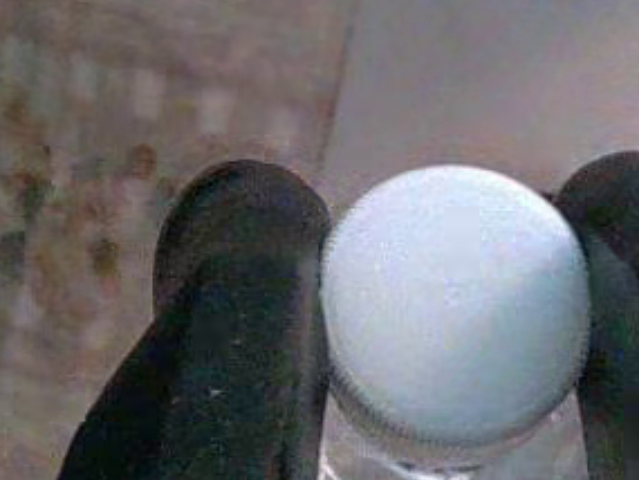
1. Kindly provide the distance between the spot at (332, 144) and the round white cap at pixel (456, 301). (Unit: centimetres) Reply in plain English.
A string stretched from the spot at (332, 144) to the round white cap at pixel (456, 301) would measure 60.6 cm.
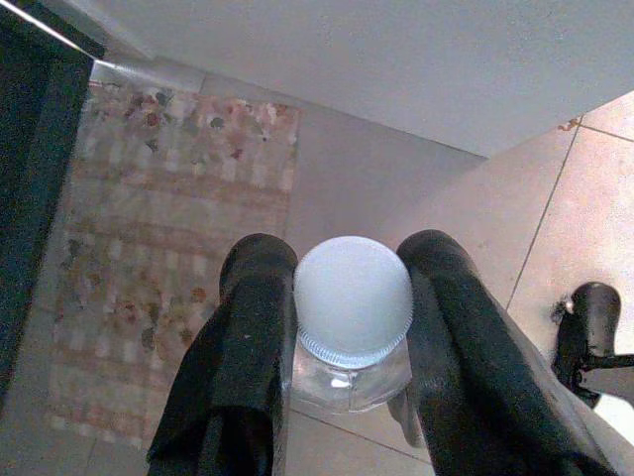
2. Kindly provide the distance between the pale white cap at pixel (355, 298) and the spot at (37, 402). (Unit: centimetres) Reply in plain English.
A string stretched from the pale white cap at pixel (355, 298) to the spot at (37, 402) would measure 91.3 cm.
